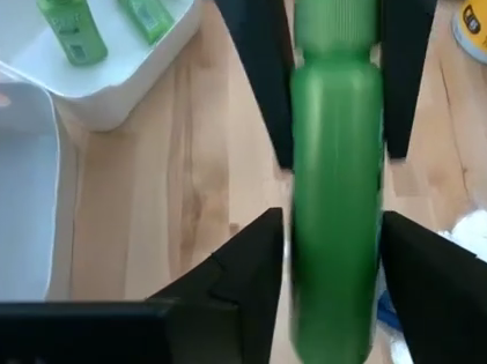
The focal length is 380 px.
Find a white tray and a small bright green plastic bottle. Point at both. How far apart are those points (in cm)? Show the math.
White tray: pixel (0, 156), depth ≈ 33.0 cm
Small bright green plastic bottle: pixel (61, 1), depth ≈ 30.2 cm
Offset in the image plane ≈ 14.6 cm
Depth offset = 33.0 - 30.2 = 2.8 cm
Straight-line distance = sqrt(offset in the image plane^2 + depth offset^2) = sqrt(14.6^2 + 2.8^2) = 14.9 cm
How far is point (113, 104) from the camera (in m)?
0.327
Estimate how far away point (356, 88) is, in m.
0.087
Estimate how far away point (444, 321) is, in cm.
6.9
